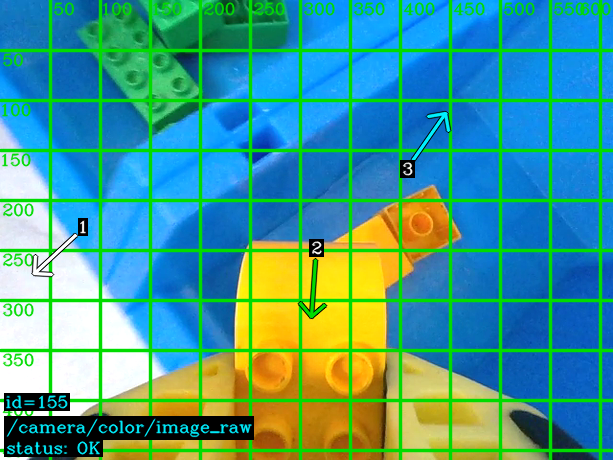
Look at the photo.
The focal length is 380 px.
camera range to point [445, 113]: 228 millimeters
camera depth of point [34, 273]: 186 millimeters
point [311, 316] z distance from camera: 75 millimeters
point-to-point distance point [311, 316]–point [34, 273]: 176 millimeters
